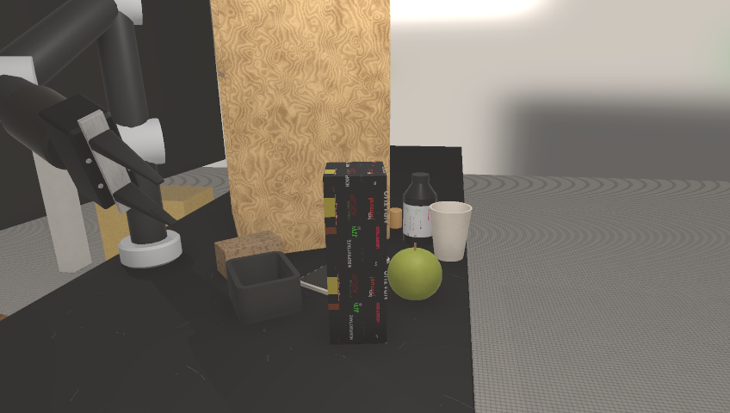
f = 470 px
[request] Report the depth value at the bottle near x=418, y=211.
A: 45 cm
B: 80 cm
[reply] B
[request] Which one is farther, camera-wise: the cylinder near x=395, y=218 or the cup near x=449, y=229?
A: the cylinder
B: the cup
[reply] A
[request] Let me check the distance from the cylinder near x=395, y=218 to the bottle near x=418, y=211.
A: 10 cm
B: 19 cm
[reply] A
[request] What depth would a depth sensor at the camera report for the box near x=355, y=251?
A: 103 cm
B: 50 cm
[reply] B
[request] Find the depth of the point at x=286, y=340.
A: 31 cm
B: 17 cm
C: 96 cm
D: 54 cm
[reply] D
[request] What is the distance between the camera and the point at x=309, y=397?
A: 45 cm
B: 72 cm
[reply] A
[request] Of the point at x=496, y=271 and the point at x=315, y=89, which one is farther from the camera?
A: the point at x=315, y=89
B: the point at x=496, y=271
[reply] B
